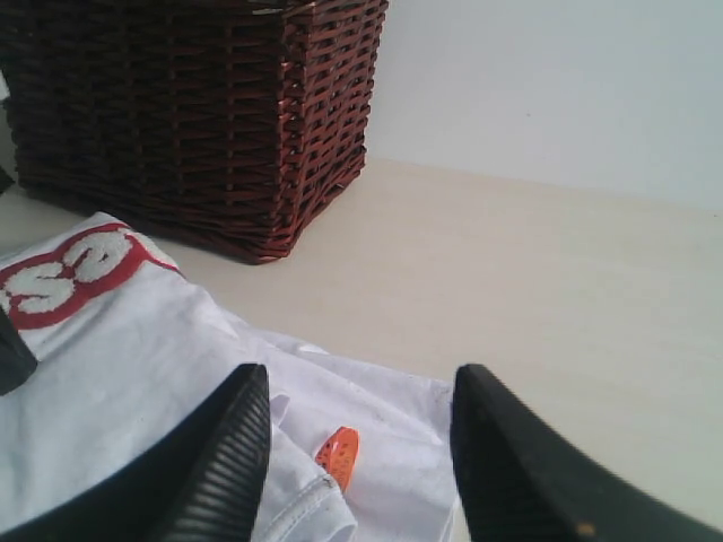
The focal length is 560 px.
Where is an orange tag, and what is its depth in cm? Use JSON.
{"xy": [336, 454], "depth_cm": 30.0}
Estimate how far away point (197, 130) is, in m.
0.415
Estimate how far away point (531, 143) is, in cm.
63.3
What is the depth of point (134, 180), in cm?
46.0
